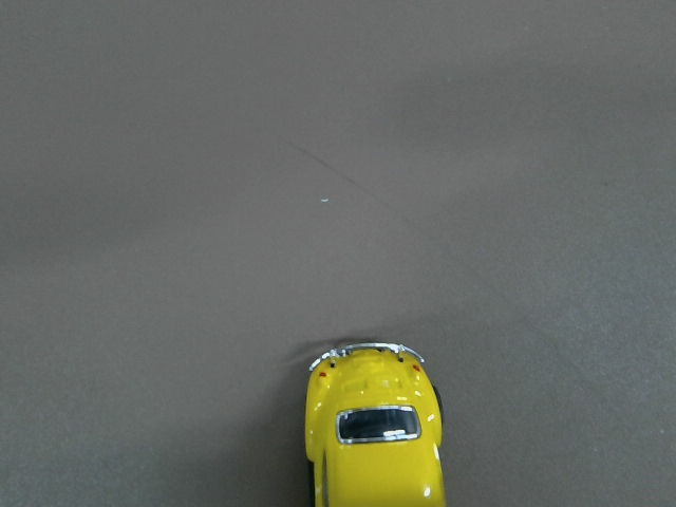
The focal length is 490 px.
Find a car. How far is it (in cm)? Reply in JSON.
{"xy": [374, 428], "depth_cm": 13.6}
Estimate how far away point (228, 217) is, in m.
0.198
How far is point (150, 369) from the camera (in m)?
0.186
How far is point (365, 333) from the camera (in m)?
0.189
